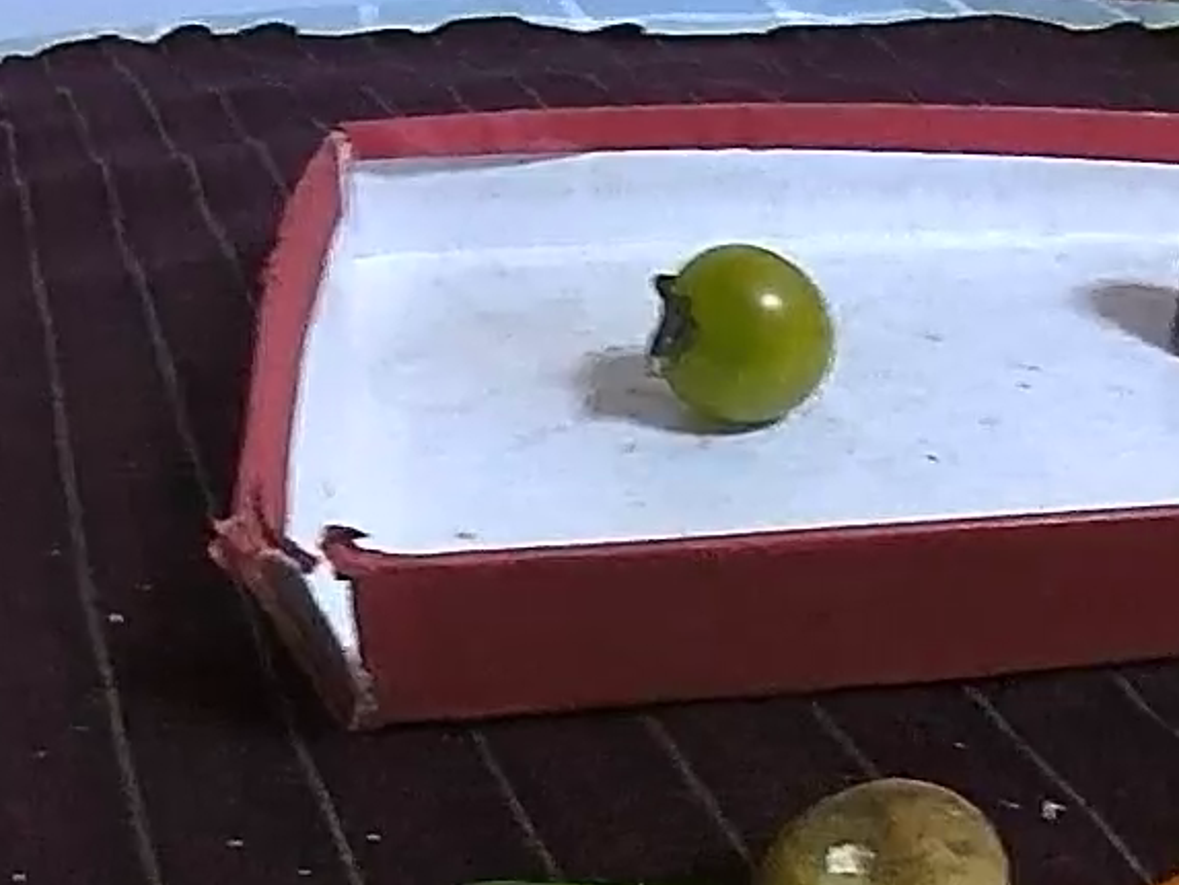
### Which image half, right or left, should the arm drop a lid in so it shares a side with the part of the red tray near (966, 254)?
right

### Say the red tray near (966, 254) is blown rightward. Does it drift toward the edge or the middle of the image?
the edge

